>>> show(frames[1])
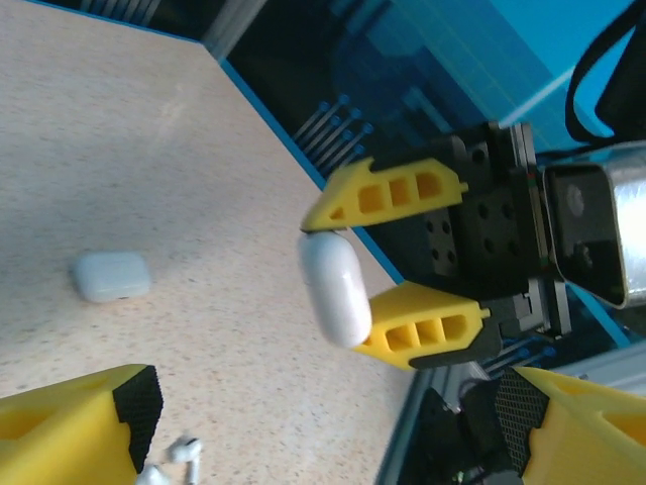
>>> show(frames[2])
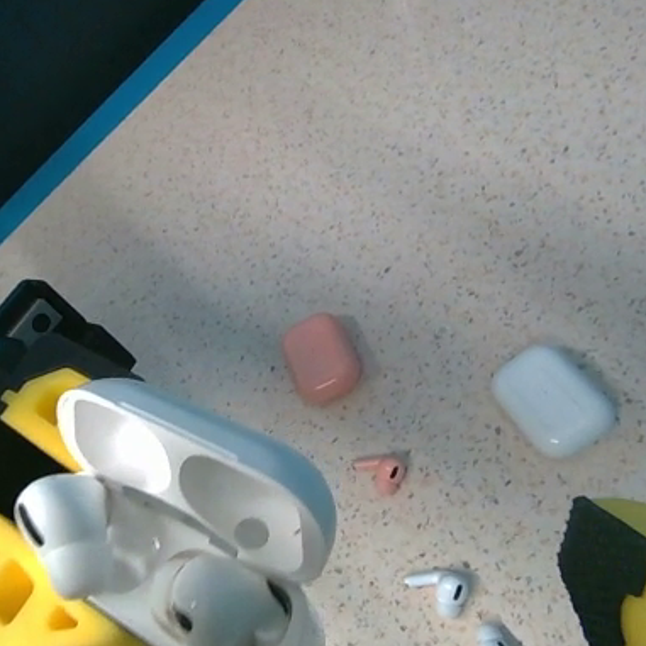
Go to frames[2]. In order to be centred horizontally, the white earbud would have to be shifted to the left.
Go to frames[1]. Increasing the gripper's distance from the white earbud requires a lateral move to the right.
